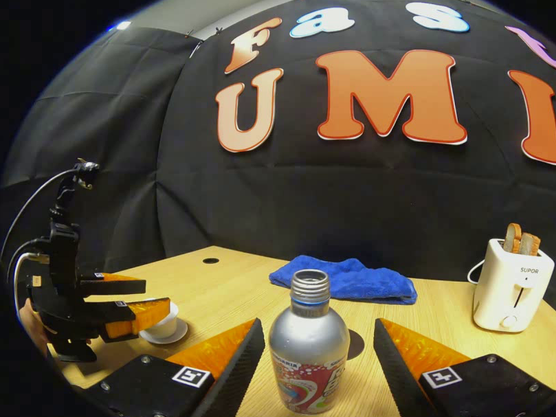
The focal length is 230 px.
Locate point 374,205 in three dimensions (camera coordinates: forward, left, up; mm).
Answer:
(504, -231, 12)

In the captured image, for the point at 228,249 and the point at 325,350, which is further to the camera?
the point at 228,249

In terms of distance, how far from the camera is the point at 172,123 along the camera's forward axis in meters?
0.983

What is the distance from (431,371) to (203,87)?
3.744ft

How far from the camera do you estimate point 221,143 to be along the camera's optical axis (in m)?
0.787

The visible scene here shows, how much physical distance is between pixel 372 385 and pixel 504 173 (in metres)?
0.532

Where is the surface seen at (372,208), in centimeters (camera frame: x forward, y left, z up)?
(50.9, -23.0, 0.3)

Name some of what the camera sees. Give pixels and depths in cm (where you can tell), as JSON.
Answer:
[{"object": "teacup", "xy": [166, 324], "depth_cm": 26.1}, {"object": "water bottle", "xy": [310, 352]}]

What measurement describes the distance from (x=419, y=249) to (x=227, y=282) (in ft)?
1.654

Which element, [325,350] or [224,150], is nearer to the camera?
[325,350]

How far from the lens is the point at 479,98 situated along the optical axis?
0.935 ft

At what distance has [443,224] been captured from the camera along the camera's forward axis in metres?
0.411

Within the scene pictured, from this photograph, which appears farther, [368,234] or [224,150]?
[224,150]

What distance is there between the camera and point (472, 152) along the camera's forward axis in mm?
332

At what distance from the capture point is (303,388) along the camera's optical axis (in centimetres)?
12.7

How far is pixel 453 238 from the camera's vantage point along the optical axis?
1.316 feet

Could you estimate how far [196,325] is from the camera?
1.107 feet

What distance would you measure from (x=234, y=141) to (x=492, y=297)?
0.853 meters
